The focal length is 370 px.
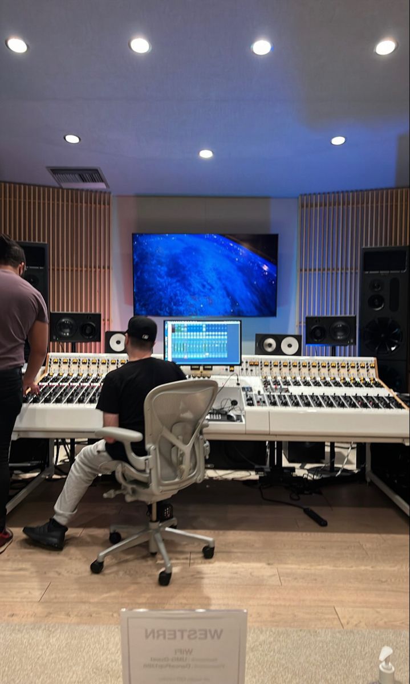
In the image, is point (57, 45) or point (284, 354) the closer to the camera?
point (57, 45)

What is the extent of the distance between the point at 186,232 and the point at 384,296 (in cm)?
106

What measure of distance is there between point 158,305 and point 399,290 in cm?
124

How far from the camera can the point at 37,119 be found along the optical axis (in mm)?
914

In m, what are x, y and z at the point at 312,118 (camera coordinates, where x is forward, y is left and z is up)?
(0.85, -0.25, 0.51)

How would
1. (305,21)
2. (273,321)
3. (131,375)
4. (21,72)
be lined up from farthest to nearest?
1. (273,321)
2. (131,375)
3. (21,72)
4. (305,21)

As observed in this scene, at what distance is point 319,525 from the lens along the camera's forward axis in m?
1.30

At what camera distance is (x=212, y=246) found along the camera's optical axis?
2084mm

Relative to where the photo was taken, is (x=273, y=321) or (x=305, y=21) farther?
(x=273, y=321)

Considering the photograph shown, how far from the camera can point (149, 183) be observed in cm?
104

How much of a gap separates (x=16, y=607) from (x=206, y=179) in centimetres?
137

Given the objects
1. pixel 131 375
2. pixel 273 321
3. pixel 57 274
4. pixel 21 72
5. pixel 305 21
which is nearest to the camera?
pixel 305 21

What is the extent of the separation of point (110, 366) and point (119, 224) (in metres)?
0.76

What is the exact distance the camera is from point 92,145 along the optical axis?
0.96 metres

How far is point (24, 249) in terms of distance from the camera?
1231 millimetres

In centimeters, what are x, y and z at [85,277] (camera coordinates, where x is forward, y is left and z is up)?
(187, 60, 33)

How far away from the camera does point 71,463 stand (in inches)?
47.4

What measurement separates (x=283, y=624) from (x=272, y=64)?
4.71 feet

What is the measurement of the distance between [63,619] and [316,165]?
145 cm

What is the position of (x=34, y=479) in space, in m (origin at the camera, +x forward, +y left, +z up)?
(1.23, 0.56, -0.45)

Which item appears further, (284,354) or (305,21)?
(284,354)

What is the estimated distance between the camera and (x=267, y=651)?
992mm

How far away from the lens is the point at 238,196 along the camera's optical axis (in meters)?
1.42
